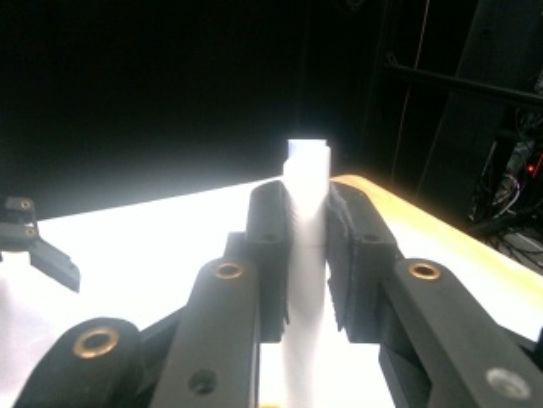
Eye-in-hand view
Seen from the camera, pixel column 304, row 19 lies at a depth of 42 inches.
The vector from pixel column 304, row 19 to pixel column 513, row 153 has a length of 46 inches.
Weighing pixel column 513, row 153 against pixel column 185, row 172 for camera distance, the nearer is pixel column 185, row 172.
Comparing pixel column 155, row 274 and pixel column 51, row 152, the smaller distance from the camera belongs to pixel column 155, row 274.
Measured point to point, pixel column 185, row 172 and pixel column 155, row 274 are 26 inches apart.
